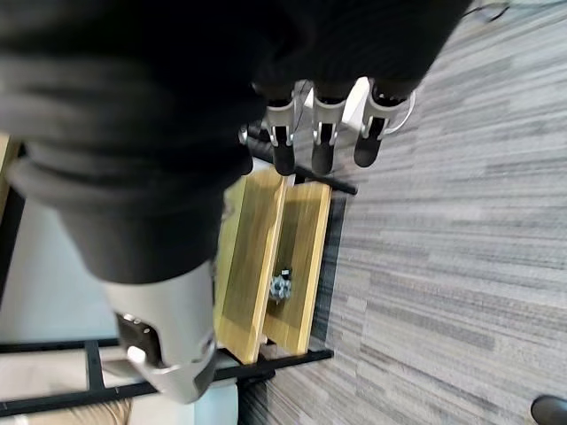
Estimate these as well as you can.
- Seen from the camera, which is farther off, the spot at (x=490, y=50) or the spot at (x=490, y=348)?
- the spot at (x=490, y=50)
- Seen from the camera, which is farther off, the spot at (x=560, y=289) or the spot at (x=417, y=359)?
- the spot at (x=417, y=359)
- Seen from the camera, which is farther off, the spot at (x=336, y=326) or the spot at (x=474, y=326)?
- the spot at (x=336, y=326)
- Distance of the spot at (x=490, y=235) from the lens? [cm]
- 61 centimeters
